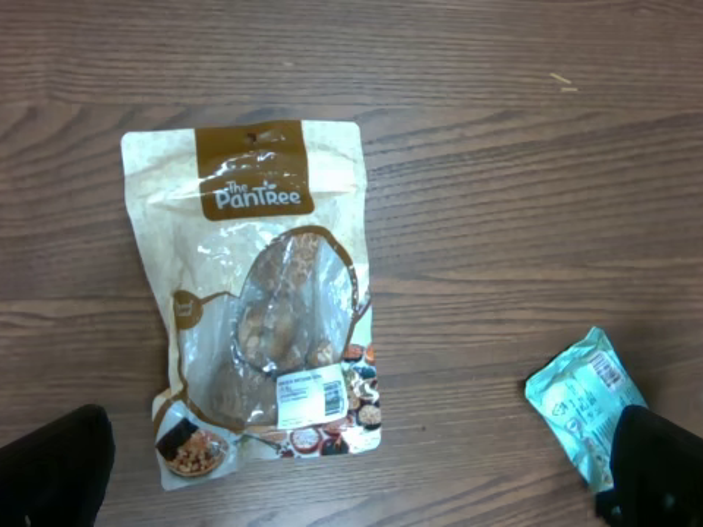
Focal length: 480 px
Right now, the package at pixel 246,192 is 22.6cm from the gripper tips.
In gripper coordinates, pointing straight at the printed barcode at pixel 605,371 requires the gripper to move down.
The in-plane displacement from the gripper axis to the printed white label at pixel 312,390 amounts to 2.8cm left and 14.1cm down.
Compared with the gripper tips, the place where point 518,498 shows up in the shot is lower.
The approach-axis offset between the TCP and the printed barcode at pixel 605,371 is 23.2cm.
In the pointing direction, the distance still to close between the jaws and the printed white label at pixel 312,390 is 17.5cm.
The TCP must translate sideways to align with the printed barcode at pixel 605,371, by 20.0cm right.
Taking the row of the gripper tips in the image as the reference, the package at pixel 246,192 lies above it.
